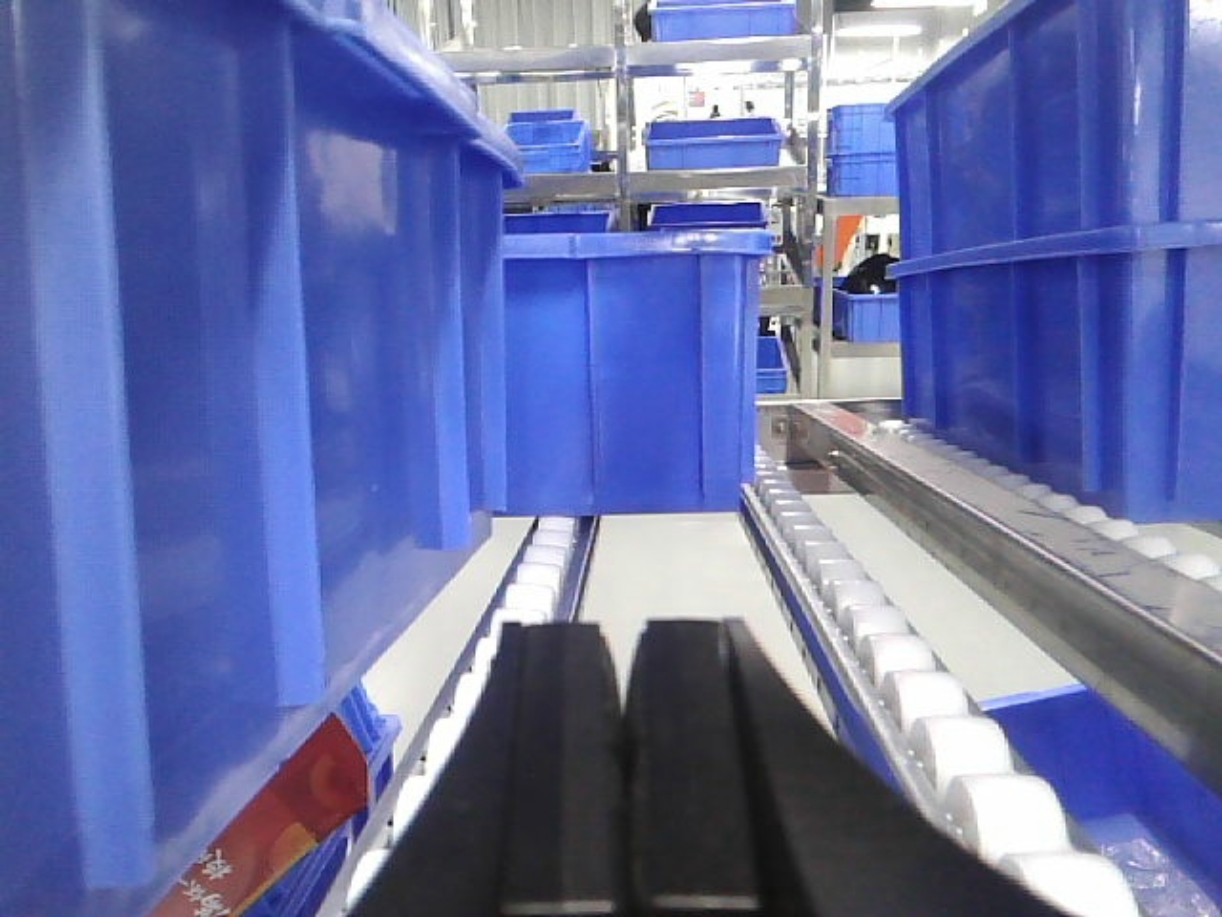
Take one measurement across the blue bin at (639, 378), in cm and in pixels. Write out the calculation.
Real size: about 17.3 cm
Edges: (638, 234), (641, 511)
Apparent size = sqrt((641 - 638)^2 + (511 - 234)^2) = 277 px
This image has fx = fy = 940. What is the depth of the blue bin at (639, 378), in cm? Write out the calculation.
Distance from the camera = focal length * real size / apparent size = 940 * 17.3 / 277 = 58.7 cm
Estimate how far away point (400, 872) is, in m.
0.070
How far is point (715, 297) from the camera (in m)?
0.578
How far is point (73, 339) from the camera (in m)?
0.151
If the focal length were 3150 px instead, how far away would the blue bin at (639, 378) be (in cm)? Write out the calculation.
Distance from the camera = focal length * real size / apparent size = 3150 * 17.3 / 277 = 196.7 cm
